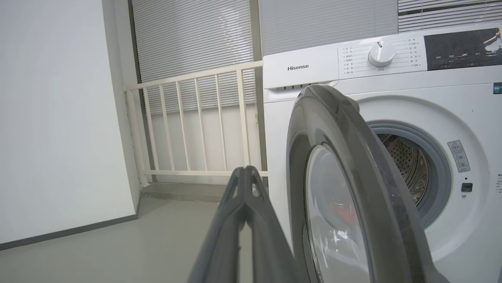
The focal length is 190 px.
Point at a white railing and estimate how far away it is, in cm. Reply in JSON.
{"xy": [237, 68], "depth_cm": 106.6}
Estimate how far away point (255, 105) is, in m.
1.155
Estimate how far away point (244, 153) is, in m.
1.190
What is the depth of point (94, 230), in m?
1.081
